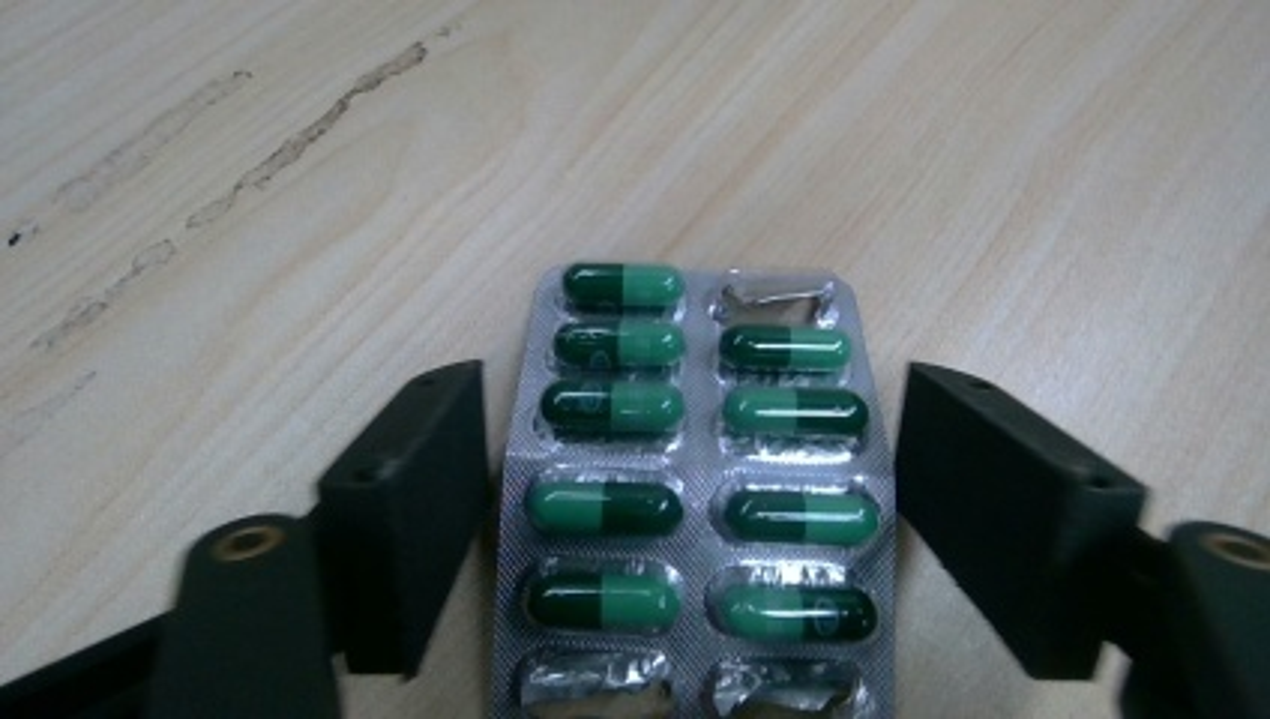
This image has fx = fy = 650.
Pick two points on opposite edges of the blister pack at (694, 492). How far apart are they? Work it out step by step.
Actual size ≈ 5.1 cm
Opposite edges: (502, 489), (897, 497)
Size in the image = sqrt((897 - 502)^2 + (497 - 489)^2) = 395 px
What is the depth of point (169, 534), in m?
0.104
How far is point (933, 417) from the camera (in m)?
0.085
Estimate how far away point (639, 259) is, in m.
0.123
